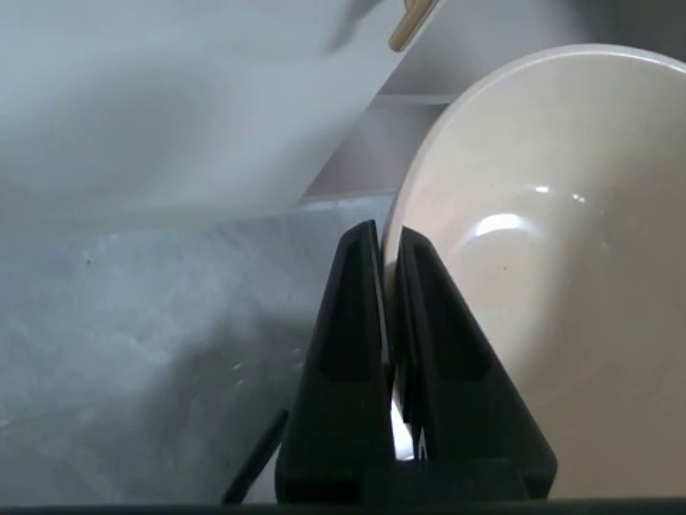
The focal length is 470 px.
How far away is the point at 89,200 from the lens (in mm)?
494

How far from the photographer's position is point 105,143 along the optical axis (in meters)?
0.378

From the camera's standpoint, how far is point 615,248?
0.178 meters

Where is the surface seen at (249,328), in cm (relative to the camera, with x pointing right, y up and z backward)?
(-15.1, -11.5, -76.1)

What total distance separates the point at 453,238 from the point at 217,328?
0.634m

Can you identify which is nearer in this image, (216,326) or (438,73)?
(438,73)

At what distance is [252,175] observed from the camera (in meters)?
0.527

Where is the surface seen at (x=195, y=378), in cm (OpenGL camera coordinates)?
(-22.8, -18.7, -72.1)

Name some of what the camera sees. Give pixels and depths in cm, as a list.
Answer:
- deep bowl [609,286]: 17.8 cm

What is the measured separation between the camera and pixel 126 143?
385 millimetres

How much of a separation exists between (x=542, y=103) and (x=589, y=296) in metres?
0.079

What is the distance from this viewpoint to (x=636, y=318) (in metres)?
0.174

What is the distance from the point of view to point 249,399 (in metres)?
0.742

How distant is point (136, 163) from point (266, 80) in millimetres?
164

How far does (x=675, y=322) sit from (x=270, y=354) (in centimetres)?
65.7

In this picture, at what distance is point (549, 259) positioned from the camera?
0.594ft

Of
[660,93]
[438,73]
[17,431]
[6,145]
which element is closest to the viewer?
[660,93]

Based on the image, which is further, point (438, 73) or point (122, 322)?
point (122, 322)
